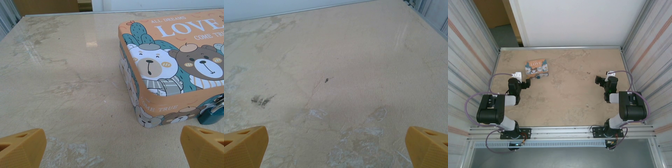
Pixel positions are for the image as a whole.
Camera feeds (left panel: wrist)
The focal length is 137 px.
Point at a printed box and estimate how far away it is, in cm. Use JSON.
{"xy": [168, 63], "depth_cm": 13.3}
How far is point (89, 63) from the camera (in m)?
0.248
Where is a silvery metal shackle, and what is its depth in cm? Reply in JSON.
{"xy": [218, 104], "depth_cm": 14.1}
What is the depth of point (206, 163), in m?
0.070
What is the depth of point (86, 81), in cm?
22.0
